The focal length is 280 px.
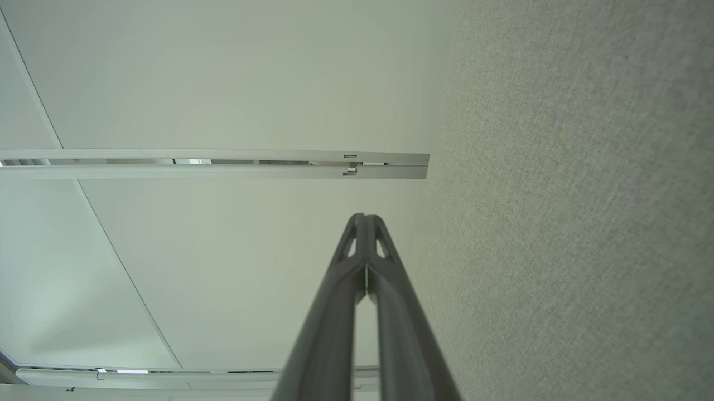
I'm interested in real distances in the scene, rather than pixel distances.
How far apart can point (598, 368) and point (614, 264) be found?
59mm

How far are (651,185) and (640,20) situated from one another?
7.5cm

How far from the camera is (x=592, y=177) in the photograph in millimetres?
144

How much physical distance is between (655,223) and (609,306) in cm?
4.9

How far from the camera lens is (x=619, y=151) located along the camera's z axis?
5.07 inches

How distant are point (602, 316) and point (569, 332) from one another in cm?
2.7

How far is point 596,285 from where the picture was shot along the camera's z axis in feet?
0.465

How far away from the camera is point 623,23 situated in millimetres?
124

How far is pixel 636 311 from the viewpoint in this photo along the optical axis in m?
0.121

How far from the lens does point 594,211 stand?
143mm

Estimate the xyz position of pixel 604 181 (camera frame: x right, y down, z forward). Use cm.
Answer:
(12.7, -0.8, 13.6)

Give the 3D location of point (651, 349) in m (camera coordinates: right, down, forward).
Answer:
(0.131, 0.068, 0.114)

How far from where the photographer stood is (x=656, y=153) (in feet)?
0.367

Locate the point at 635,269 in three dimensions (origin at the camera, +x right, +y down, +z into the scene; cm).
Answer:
(12.9, 3.4, 12.2)

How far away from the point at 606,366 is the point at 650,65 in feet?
0.482

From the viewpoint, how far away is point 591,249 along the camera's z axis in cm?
14.4

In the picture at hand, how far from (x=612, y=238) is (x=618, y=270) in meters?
0.016

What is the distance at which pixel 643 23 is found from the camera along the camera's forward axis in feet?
0.376
